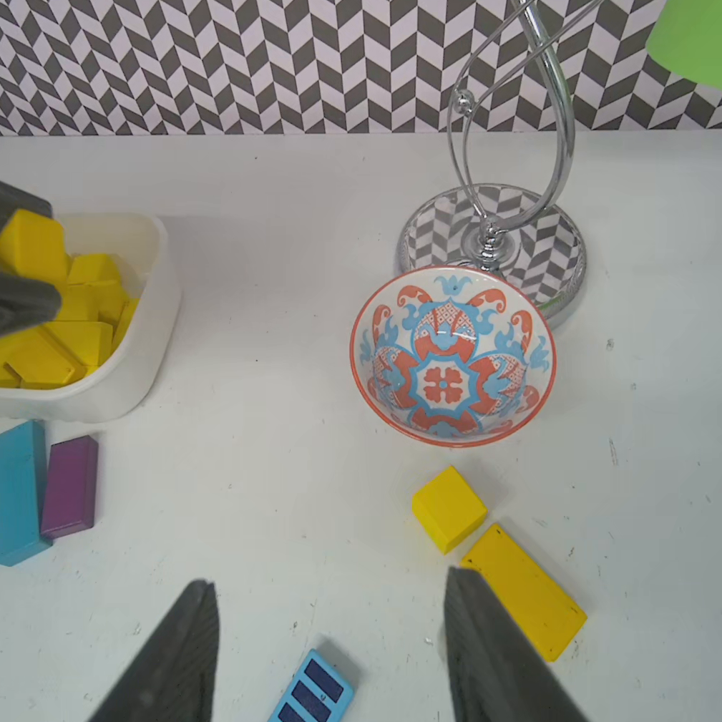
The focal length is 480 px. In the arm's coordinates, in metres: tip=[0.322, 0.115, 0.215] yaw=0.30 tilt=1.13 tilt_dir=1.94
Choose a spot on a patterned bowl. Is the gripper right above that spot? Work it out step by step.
Patterned bowl: pixel (454, 353)
Going straight down, the gripper lands at: (356, 677)
Offset right in the image: about 0.082 m
Offset up in the image: about 0.176 m
Image right, in the arm's axes = (cos(yaw), sin(yaw)) = (cos(0.30), sin(0.30)) = (0.955, 0.296)
Image up, in the arm's axes = (-sin(yaw), cos(yaw)) = (-0.296, 0.955)
Move = offset right * image right + offset up * image up = 0.082 * (0.955, 0.296) + 0.176 * (-0.296, 0.955) = (0.026, 0.192) m
New position = tip + move = (0.322, 0.115) + (0.026, 0.192) = (0.348, 0.307) m
Distance to move = sqrt(0.026^2 + 0.192^2) = 0.194 m
Lined up (within 0.02 m)? 0.194 >= 0.02, so no
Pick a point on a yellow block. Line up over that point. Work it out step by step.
Yellow block: pixel (545, 612)
Going straight down, the gripper lands at: (356, 677)
Offset right in the image: about 0.101 m
Offset up in the image: about 0.026 m
Image right, in the arm's axes = (cos(yaw), sin(yaw)) = (cos(0.30), sin(0.30)) = (0.955, 0.296)
Image up, in the arm's axes = (-sin(yaw), cos(yaw)) = (-0.296, 0.955)
Move = offset right * image right + offset up * image up = 0.101 * (0.955, 0.296) + 0.026 * (-0.296, 0.955) = (0.089, 0.055) m
New position = tip + move = (0.322, 0.115) + (0.089, 0.055) = (0.411, 0.170) m
Distance to move = sqrt(0.089^2 + 0.055^2) = 0.105 m
Already lined up (within 0.02 m)? 0.105 >= 0.02, so no
